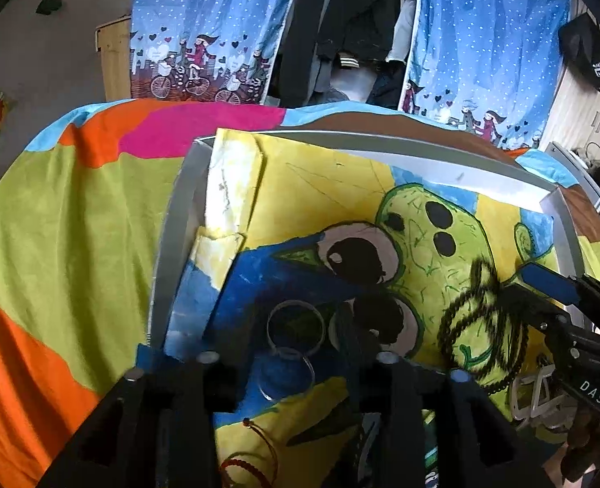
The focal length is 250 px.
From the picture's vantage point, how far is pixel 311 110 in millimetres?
334

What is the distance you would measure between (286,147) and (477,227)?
155 millimetres

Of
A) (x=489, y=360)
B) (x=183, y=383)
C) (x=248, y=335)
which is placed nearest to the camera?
(x=183, y=383)

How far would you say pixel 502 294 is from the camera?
0.469ft

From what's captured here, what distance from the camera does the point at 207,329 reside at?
0.387ft

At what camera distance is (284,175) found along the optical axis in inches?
5.77

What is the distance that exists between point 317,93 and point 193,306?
38.45 inches

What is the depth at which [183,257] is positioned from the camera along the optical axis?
117 millimetres

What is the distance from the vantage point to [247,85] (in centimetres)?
70.4

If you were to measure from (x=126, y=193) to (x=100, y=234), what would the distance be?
0.045m

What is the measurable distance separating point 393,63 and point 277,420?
3.511 ft

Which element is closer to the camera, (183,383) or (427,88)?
(183,383)

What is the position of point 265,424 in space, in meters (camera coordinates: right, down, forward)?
(-0.017, 0.093, 0.105)

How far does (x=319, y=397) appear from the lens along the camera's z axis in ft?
0.373

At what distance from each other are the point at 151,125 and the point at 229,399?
31.0cm

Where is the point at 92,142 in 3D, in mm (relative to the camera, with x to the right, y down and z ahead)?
(-281, -140, 235)

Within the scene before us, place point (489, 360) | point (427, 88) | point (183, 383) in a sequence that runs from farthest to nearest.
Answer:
point (427, 88) → point (489, 360) → point (183, 383)

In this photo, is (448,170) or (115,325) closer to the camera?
(115,325)

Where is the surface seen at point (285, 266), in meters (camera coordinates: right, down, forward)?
(-0.008, 0.013, 0.141)

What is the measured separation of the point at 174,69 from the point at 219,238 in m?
0.932

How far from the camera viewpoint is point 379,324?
0.132 meters

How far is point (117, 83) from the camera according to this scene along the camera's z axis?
82.1cm

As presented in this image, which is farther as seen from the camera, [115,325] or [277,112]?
[277,112]
